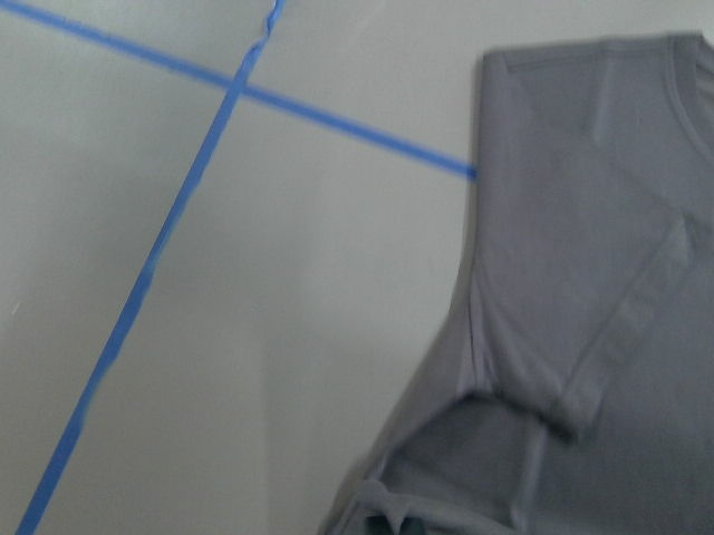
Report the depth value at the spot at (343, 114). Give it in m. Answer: 0.364 m
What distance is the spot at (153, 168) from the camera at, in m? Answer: 0.349 m
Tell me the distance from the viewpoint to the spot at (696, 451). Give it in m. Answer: 0.321 m
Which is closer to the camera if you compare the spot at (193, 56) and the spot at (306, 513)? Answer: The spot at (306, 513)
